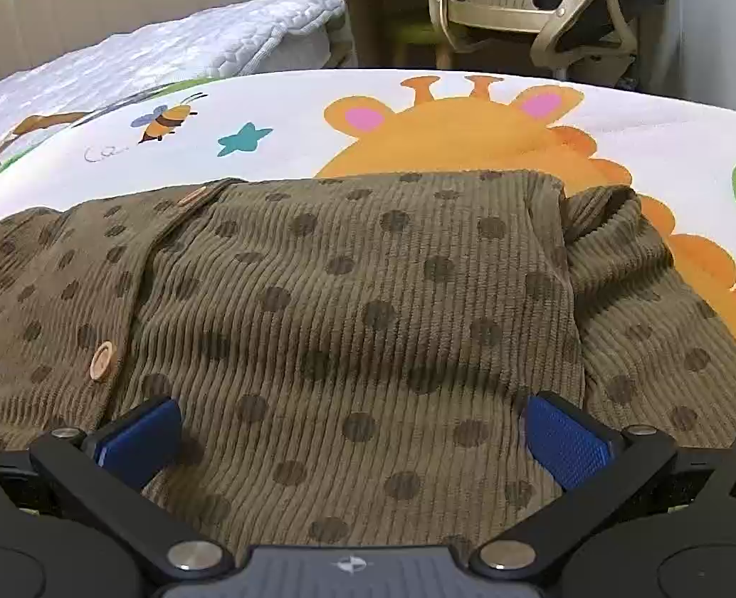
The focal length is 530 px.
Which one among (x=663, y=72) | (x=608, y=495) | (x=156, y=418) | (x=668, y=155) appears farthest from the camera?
(x=663, y=72)

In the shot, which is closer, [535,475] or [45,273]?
[535,475]

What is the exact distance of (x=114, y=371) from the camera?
0.518 feet

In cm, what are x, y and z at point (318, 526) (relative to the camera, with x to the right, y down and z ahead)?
(-1.2, 5.9, 12.8)

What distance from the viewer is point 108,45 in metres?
1.20

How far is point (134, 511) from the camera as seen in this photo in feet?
0.21

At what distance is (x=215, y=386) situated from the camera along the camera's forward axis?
0.16m

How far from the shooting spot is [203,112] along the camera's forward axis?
42.2cm

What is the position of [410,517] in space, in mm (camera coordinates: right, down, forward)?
(11, 55, 127)

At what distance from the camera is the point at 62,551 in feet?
0.17

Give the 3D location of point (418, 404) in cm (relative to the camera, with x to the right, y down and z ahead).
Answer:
(1.5, 3.0, 15.1)

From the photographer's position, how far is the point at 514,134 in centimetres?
30.3

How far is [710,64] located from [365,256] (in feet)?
4.14

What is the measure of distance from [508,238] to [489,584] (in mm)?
131

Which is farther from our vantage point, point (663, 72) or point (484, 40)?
point (663, 72)

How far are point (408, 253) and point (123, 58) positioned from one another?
1.03m

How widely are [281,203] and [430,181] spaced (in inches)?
2.29

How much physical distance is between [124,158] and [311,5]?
2.703 feet

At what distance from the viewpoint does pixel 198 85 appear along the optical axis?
481 millimetres

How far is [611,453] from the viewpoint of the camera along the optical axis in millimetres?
88

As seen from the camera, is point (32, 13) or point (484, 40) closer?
point (484, 40)

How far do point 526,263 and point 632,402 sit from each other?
2.15 inches

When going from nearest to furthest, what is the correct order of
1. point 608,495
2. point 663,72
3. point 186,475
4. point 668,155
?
point 608,495
point 186,475
point 668,155
point 663,72
